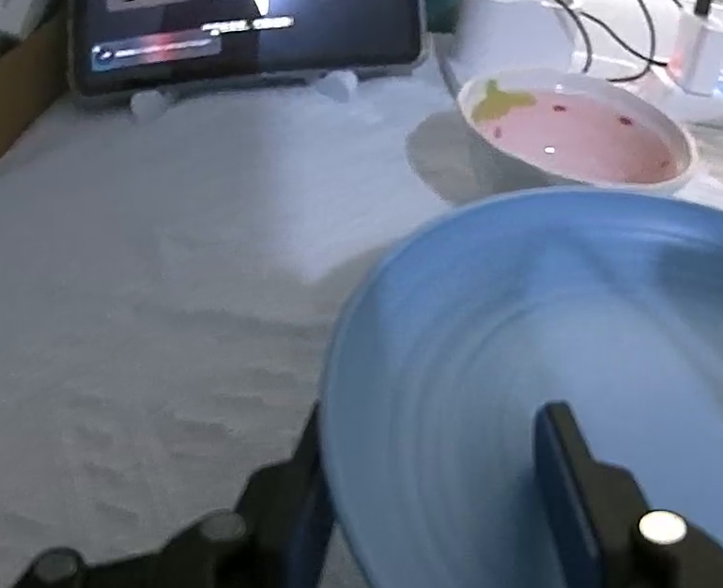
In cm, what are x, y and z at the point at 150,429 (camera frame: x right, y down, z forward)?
(-7.7, 4.9, 19.4)

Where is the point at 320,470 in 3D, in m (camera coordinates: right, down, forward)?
(-0.008, 0.031, 0.099)

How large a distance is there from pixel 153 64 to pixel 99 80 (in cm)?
3.8

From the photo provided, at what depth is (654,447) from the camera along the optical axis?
0.127 meters

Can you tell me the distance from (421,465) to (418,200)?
0.196 metres

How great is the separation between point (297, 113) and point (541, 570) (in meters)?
0.312

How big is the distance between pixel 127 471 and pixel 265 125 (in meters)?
0.229

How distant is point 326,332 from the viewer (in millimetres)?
228

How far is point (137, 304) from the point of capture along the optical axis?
236 millimetres

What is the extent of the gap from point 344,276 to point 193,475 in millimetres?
109

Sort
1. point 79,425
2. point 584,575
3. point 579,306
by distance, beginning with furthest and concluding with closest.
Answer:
1. point 79,425
2. point 579,306
3. point 584,575

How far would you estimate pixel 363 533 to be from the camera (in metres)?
0.088

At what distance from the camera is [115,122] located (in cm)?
34.5

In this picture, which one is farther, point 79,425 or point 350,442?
point 79,425

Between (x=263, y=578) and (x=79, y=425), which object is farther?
(x=79, y=425)

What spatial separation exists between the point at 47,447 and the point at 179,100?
25.7 centimetres

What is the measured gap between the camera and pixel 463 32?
381mm

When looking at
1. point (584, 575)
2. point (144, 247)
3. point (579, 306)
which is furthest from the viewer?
point (144, 247)

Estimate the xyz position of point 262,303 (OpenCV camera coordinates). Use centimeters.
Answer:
(-4.1, 0.4, 23.9)

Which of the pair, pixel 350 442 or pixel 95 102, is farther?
pixel 95 102

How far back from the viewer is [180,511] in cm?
17.3

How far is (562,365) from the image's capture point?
0.145 metres

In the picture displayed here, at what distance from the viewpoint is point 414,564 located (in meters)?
0.093
